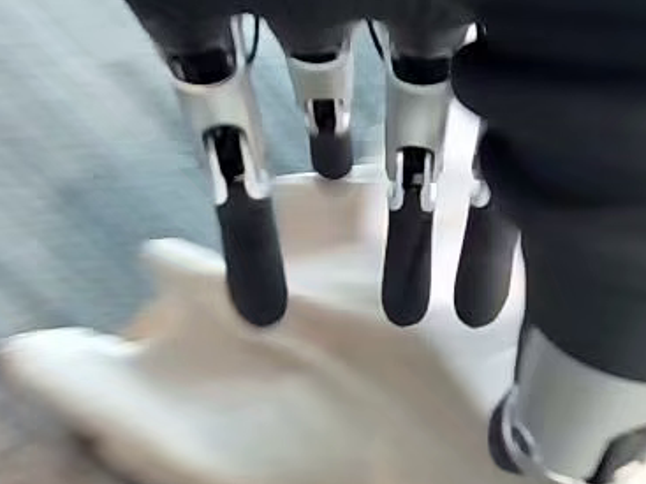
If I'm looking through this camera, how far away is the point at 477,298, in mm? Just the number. 169
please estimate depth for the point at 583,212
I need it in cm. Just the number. 5.5
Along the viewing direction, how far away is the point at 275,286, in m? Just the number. 0.151
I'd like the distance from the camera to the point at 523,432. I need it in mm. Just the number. 104
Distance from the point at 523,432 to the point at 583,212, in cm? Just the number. 6.6
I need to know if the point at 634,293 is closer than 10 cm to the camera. yep
